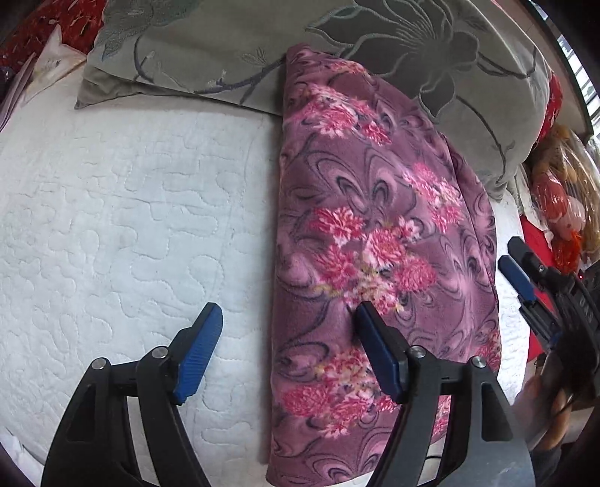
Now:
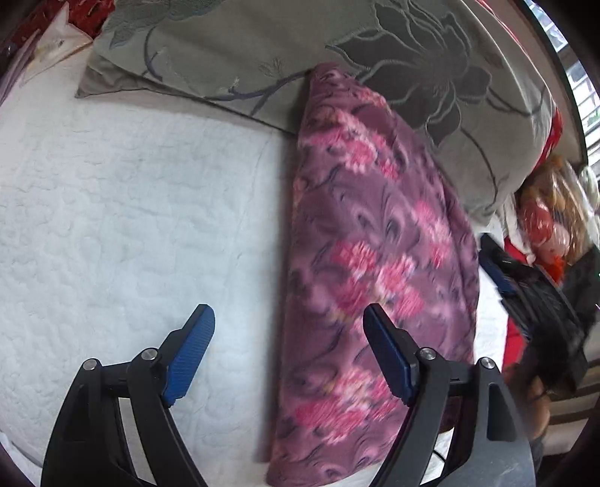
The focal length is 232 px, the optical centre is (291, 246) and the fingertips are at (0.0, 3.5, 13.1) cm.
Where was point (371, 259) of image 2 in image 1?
[355, 225]
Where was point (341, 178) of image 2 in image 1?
[317, 145]
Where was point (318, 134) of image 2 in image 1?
[296, 111]
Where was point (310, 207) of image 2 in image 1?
[289, 179]
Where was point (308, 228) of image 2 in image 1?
[288, 199]
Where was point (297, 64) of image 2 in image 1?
[280, 50]
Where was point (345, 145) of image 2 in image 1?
[320, 114]
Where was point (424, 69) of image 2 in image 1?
[408, 40]
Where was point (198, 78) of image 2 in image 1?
[187, 76]
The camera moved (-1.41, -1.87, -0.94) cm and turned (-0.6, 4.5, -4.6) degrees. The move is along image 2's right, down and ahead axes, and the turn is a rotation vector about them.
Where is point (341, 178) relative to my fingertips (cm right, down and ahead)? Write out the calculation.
In image 1: (317, 145)
Lens distortion: too large to triangulate
Depth ≈ 14.2 cm
Right of the camera ≈ 3.2 cm
Down from the camera ≈ -4.3 cm
Offset = (right, down, depth) − fingertips = (3.2, -4.3, 14.2) − (0.0, 3.5, 13.1) = (3.2, -7.8, 1.1) cm
Would the fingertips close on that exact spot? no
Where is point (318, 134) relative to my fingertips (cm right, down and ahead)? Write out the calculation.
In image 1: (296, 111)
Lens distortion: too large to triangulate
Depth ≈ 15.4 cm
Right of the camera ≈ 2.0 cm
Down from the camera ≈ -8.1 cm
Offset = (right, down, depth) − fingertips = (2.0, -8.1, 15.4) − (0.0, 3.5, 13.1) = (2.0, -11.6, 2.3) cm
Would the fingertips close on that exact spot? no
